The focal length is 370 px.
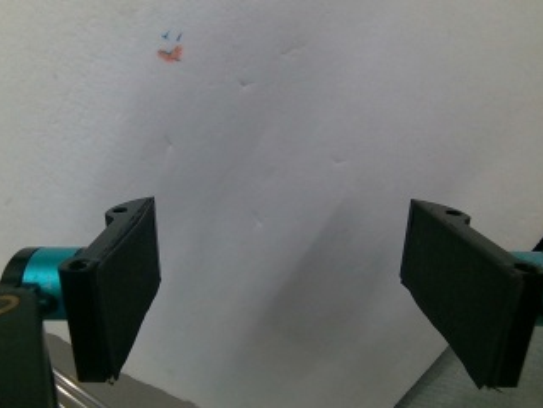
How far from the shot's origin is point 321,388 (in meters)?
0.154

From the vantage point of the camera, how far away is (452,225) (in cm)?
8.6

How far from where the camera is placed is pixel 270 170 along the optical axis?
137 millimetres

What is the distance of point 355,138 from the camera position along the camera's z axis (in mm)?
132

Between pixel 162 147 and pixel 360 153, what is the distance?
2.90 inches

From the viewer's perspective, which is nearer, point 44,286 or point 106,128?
point 44,286

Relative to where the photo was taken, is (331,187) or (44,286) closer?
(44,286)

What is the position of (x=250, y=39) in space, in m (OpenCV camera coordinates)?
(-0.008, -0.057, 0.128)

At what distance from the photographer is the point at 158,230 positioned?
146mm

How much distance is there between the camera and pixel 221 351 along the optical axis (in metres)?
0.155

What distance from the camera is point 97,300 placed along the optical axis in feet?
0.215

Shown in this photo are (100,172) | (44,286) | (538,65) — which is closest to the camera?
(44,286)

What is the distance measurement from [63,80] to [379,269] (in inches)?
5.56

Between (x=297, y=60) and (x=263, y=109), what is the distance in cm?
2.0

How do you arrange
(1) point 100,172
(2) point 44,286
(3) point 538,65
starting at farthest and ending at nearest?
(1) point 100,172
(3) point 538,65
(2) point 44,286

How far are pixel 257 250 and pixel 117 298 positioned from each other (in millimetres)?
75

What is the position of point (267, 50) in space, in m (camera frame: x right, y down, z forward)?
(-0.002, -0.054, 0.129)

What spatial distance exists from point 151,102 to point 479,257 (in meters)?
0.116

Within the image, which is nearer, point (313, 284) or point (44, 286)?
point (44, 286)

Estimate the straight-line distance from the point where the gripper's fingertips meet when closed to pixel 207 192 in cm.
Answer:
3.9

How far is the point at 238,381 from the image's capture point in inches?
6.19

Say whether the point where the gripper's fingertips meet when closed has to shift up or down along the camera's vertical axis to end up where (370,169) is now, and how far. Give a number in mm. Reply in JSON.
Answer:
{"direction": "up", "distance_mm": 20}

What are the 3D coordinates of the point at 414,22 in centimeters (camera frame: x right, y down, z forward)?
(4.7, -5.9, 12.3)

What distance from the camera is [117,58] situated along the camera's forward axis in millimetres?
134

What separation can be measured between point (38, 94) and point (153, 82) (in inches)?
1.94

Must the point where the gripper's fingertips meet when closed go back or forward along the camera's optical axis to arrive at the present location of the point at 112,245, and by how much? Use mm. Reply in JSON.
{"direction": "back", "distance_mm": 40}

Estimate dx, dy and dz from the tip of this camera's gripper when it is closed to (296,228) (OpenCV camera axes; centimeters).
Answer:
(0.8, 0.2, 2.6)
